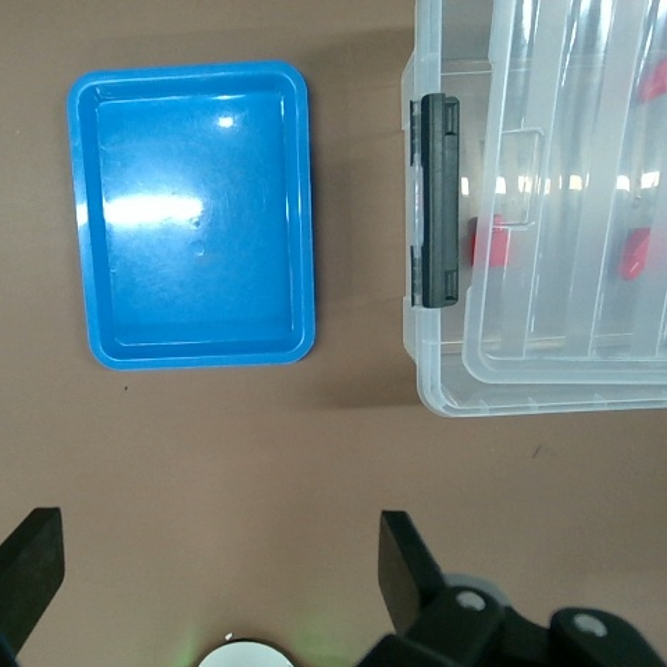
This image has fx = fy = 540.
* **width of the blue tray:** 0.26 metres
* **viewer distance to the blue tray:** 0.62 metres
